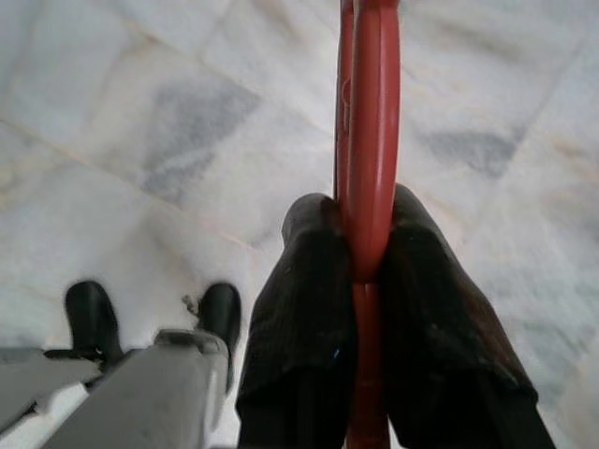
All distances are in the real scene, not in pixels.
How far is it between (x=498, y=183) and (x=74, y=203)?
75.4 cm

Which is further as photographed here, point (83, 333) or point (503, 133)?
point (503, 133)

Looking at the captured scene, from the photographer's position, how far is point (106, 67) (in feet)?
2.147

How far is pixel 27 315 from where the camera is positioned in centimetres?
62.4

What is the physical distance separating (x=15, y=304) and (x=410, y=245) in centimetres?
75.5

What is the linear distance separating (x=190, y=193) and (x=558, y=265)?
0.689 m

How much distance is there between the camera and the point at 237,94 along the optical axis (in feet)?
2.202

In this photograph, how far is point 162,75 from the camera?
66.2cm

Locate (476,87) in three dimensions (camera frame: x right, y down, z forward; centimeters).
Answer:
(33.1, -25.4, 71.4)

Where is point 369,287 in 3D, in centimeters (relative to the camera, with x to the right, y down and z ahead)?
(1.2, 1.2, 6.9)

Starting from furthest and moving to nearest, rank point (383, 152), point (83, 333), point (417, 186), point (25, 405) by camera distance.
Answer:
point (417, 186) > point (83, 333) > point (25, 405) > point (383, 152)

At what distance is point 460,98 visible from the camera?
0.709 m

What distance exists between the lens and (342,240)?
0.067m

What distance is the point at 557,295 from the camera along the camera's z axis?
0.711 meters

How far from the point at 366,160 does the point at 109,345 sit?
0.615 m

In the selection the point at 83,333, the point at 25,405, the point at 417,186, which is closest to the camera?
the point at 25,405

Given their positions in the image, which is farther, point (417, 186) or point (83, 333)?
point (417, 186)

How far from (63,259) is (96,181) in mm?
143

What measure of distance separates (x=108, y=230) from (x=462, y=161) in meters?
0.641

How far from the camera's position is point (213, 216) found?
0.655 meters

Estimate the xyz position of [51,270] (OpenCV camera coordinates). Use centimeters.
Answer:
(-41.9, 8.2, 62.8)

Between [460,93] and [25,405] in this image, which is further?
[460,93]

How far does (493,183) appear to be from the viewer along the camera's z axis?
0.704 meters
